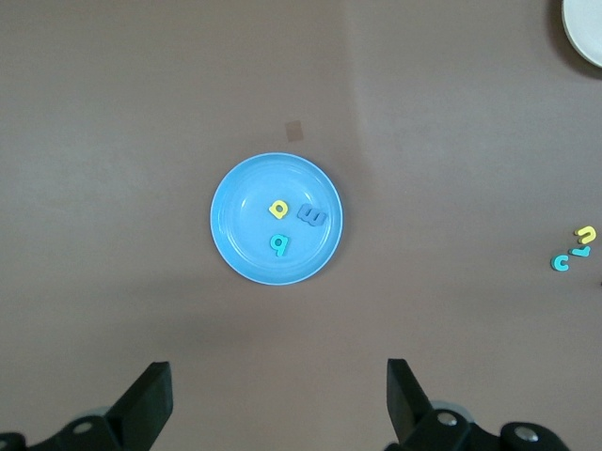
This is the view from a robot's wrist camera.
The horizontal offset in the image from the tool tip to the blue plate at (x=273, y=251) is 3.8 centimeters to the left.
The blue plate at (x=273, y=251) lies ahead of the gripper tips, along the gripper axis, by 40.2 centimeters.
